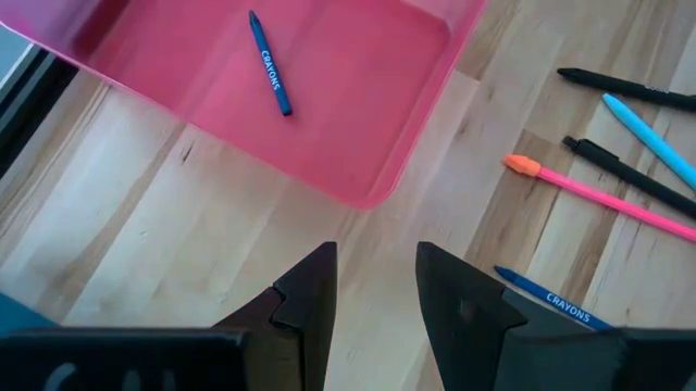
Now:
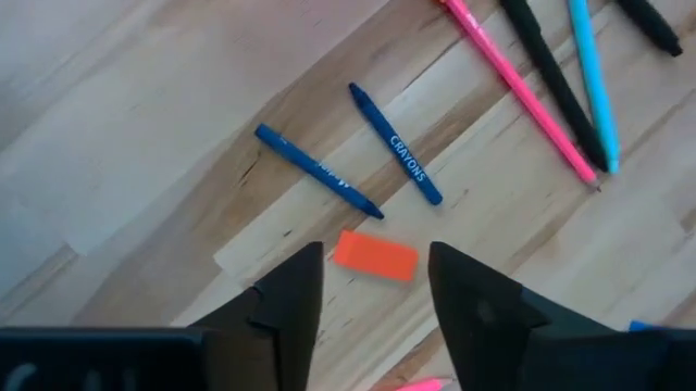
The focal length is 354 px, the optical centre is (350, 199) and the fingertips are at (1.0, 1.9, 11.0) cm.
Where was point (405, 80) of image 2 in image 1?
[532, 245]
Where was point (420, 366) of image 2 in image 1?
out of view
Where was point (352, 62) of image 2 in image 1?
[487, 249]
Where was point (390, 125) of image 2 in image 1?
[538, 284]
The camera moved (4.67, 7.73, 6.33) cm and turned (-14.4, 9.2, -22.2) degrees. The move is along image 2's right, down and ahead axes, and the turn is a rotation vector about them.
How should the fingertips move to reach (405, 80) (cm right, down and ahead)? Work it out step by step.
Same point in image 1: (532, 245)
Lens distortion: small
Corrected for the turn = (532, 245) rotated by (14.4, -9.2, 22.2) degrees = (452, 207)
Shift in y = 207 - 80 = 127 px
Pixels from centre = 207 - 199 = 8 px
Depth = (focal length * move down - pixels from centre * move ahead) / shift = (354 * 7.73 - 8 * 6.33) / 127 = (2736.42 - 50.64) / 127 = 2685.78 / 127 = 21.1 cm
Right of the camera = (x - centre x) * depth / focal length = (405 - 350) * 21.1 / 354 = 3.3 cm
Down from the camera = (y - centre y) * depth / focal length = (80 - 199) * 21.1 / 354 = -7.1 cm
From the fingertips = (right, down, depth) - fingertips = (3.3, -7.1, 21.1) - (1.0, 1.9, 11.0) = (2.3, -9.0, 10.1) cm
Would the fingertips close on that exact spot? no
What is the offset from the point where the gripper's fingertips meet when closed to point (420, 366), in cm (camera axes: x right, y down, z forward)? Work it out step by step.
Same point in image 1: out of view, so can't triangulate
Depth by eye: about 23.6 cm
Right of the camera: about 4.7 cm
Down from the camera: about 11.3 cm
From the fingertips = (right, down, depth) - fingertips = (4.7, 11.3, 23.6) - (1.0, 1.9, 11.0) = (3.7, 9.4, 12.6) cm
Would the fingertips close on that exact spot? no
